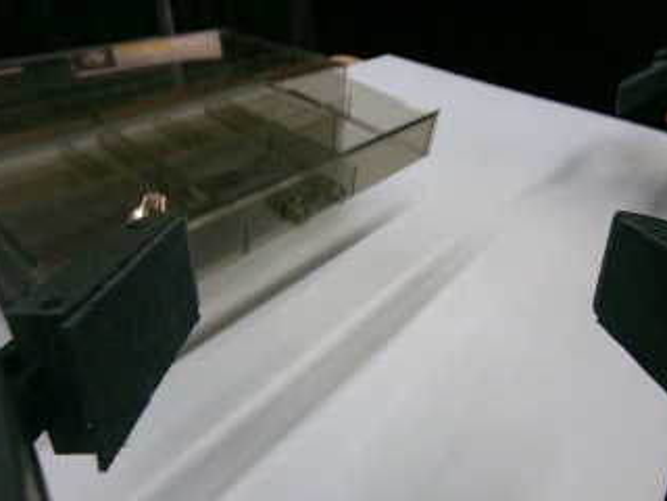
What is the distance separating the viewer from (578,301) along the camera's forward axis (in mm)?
280

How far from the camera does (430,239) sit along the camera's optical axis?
33.0 cm

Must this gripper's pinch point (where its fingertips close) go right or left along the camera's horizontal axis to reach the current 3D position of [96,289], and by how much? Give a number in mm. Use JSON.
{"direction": "left", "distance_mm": 52}

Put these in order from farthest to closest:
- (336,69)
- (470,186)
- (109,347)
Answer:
(470,186)
(336,69)
(109,347)

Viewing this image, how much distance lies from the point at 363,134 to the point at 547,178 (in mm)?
210

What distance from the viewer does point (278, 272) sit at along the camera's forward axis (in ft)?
0.967

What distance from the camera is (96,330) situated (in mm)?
66

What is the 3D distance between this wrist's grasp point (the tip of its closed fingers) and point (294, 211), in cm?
10.1

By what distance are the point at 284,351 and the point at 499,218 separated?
0.692 ft

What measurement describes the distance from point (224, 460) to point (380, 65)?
2.130 feet

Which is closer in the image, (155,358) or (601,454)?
(155,358)

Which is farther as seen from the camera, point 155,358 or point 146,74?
point 146,74

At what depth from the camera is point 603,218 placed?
360mm

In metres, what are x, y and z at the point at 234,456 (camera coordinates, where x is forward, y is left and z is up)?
(0.196, 0.042, -0.088)

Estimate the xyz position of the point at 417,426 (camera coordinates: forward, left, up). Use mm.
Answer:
(208, -40, -82)

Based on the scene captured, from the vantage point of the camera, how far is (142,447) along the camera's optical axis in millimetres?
198

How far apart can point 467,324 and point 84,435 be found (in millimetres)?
228

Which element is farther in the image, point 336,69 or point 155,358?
point 336,69

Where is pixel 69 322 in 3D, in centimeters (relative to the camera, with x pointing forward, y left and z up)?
(6.1, 3.5, -0.9)

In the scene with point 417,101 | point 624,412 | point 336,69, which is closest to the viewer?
point 624,412

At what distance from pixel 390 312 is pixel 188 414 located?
0.400 feet

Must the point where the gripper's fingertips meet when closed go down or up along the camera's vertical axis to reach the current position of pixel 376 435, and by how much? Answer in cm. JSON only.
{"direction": "down", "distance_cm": 7.8}

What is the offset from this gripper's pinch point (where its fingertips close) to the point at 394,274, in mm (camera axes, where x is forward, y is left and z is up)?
(185, -23, -9)

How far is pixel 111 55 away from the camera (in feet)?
1.035

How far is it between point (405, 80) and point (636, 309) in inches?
24.80

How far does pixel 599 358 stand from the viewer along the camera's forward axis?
9.55 inches

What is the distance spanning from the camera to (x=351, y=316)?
0.265 metres
